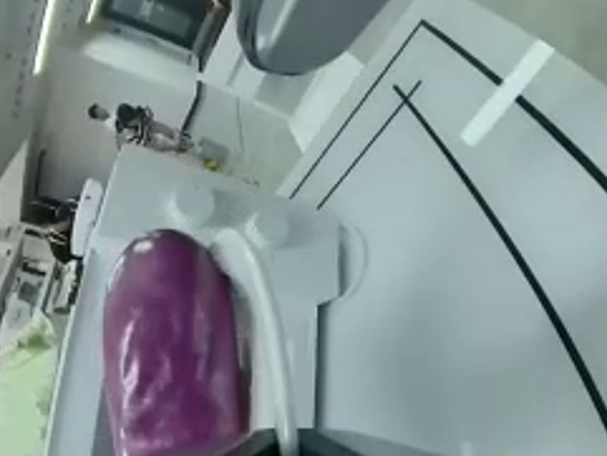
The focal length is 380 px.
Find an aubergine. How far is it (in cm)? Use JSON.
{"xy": [167, 346], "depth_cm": 11.6}
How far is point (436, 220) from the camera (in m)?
0.32
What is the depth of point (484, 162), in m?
0.28
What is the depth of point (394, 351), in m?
0.33
